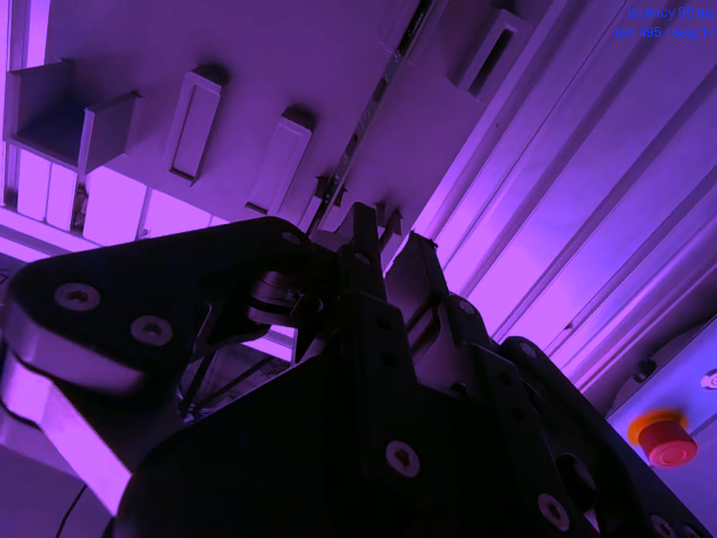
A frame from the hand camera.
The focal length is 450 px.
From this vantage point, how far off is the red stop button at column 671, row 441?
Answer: 26.2 cm
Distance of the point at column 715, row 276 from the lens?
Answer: 27.1 cm
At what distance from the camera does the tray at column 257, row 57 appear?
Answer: 21.2 cm
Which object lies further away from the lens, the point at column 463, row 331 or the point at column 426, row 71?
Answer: the point at column 426, row 71
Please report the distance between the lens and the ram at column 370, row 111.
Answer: 21.9 cm
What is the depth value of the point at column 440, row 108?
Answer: 22.1 cm
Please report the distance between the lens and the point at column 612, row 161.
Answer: 23.7 cm
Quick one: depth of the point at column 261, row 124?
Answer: 22.8 cm
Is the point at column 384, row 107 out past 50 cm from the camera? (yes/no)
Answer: no
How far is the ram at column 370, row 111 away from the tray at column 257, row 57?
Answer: 6.0 cm
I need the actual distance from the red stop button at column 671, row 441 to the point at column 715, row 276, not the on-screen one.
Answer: 10.4 cm
